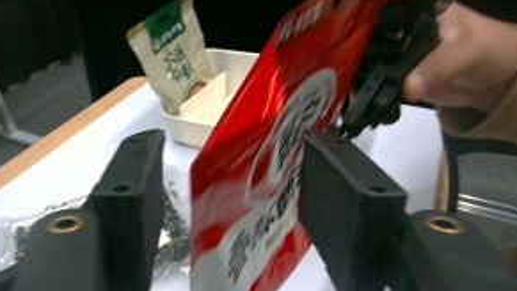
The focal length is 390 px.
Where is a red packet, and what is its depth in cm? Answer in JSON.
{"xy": [249, 238], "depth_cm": 21.6}
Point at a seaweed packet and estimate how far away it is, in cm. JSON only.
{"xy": [166, 38], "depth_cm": 51.2}
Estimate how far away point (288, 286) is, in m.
0.36
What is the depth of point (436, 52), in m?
0.25
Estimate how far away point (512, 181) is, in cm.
147.3
